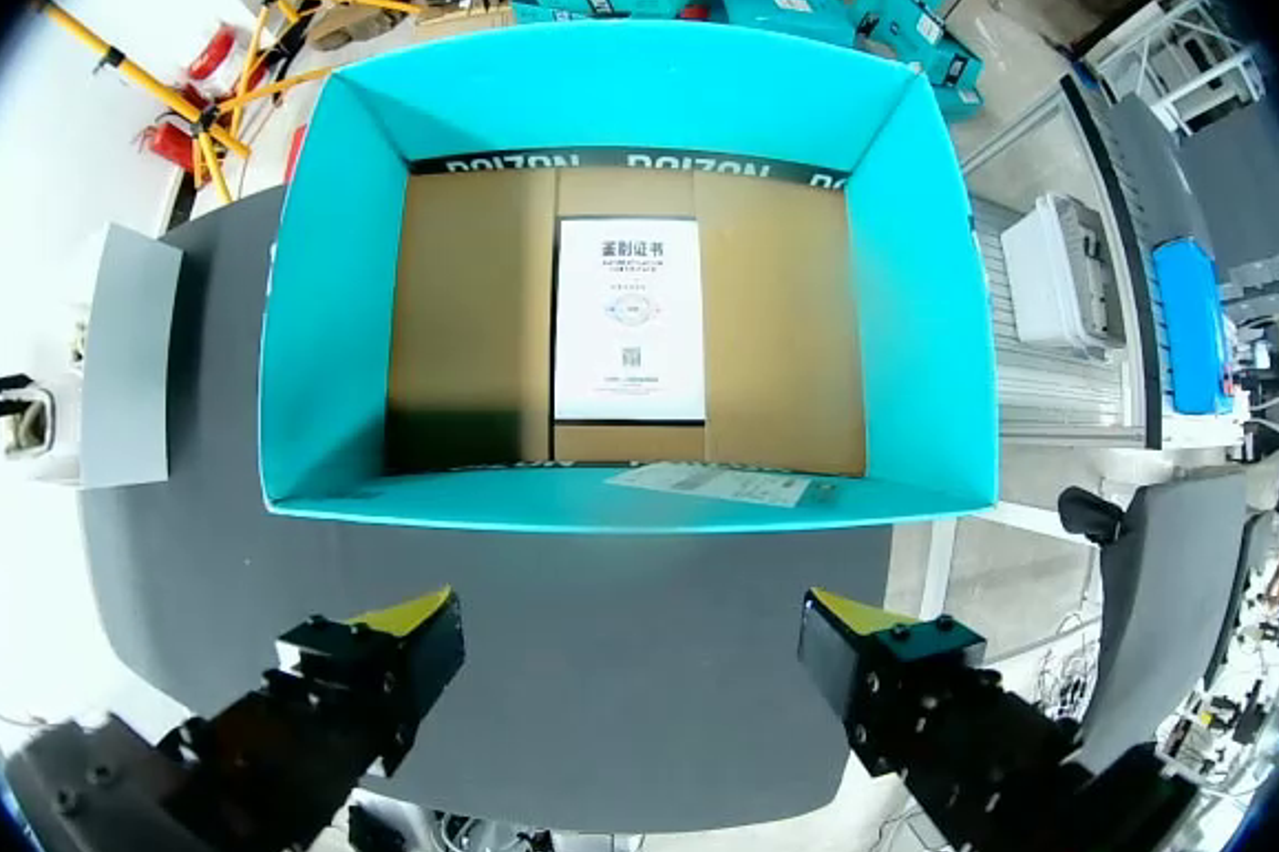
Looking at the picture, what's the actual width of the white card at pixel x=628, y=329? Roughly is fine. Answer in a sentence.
My estimate is 0.11 meters.
